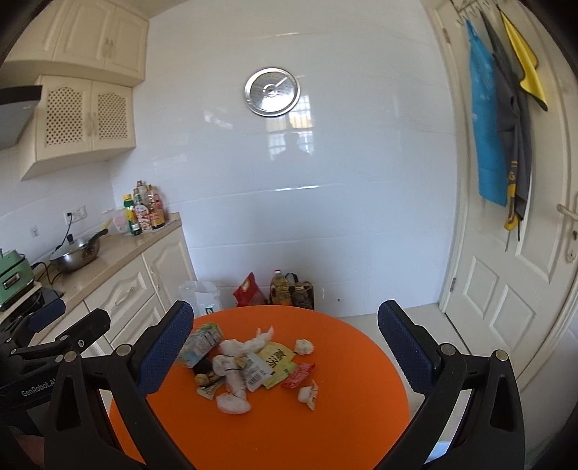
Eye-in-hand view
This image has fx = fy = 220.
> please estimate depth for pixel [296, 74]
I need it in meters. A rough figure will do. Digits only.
0.97
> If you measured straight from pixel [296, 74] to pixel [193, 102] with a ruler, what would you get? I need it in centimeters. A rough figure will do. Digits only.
60
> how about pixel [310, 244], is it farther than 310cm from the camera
No
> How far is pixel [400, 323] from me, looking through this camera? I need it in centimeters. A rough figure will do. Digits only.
9
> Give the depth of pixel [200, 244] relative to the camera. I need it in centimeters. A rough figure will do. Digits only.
136
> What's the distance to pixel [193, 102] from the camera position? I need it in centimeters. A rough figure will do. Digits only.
105
